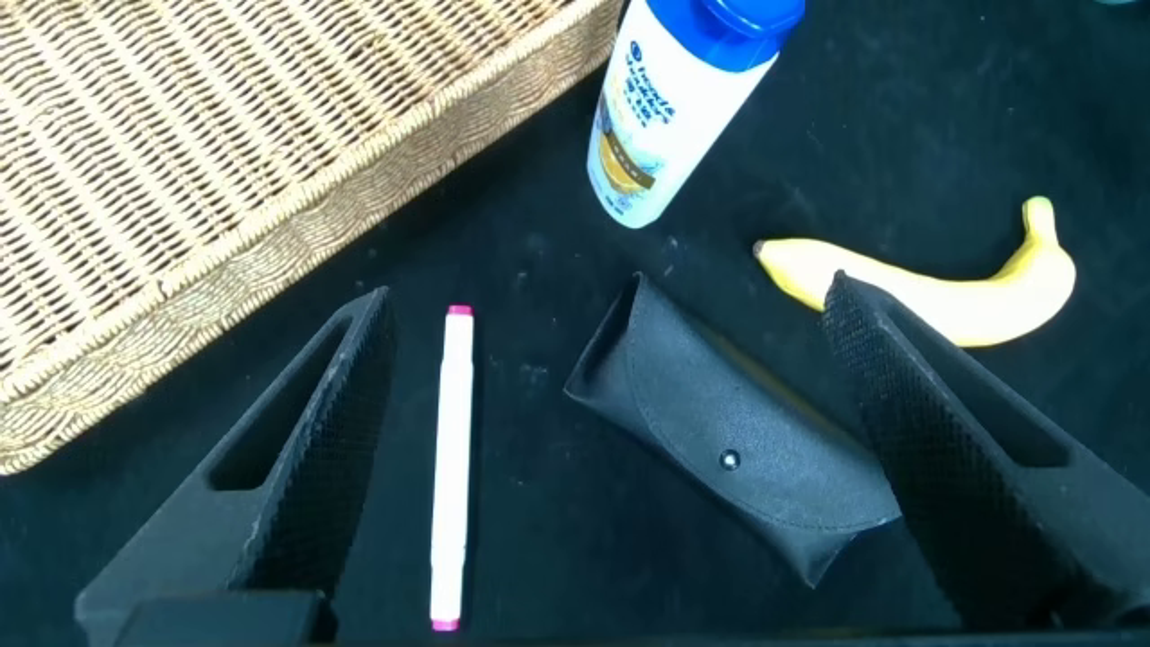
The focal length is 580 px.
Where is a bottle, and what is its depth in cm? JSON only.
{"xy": [674, 99], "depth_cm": 20.5}
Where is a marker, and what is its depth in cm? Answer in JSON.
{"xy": [450, 462], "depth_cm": 28.1}
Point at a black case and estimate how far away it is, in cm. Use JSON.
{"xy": [746, 432], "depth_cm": 27.1}
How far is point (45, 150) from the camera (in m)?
0.29
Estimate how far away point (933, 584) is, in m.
0.30
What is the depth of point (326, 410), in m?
0.09
